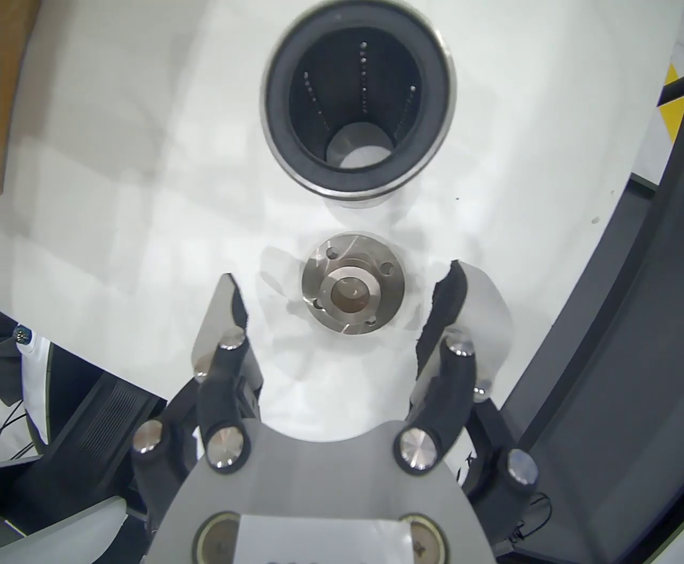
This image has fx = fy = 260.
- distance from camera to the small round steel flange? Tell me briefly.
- Around 13.7 cm.
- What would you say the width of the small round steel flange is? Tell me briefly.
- Approximately 5.5 cm.
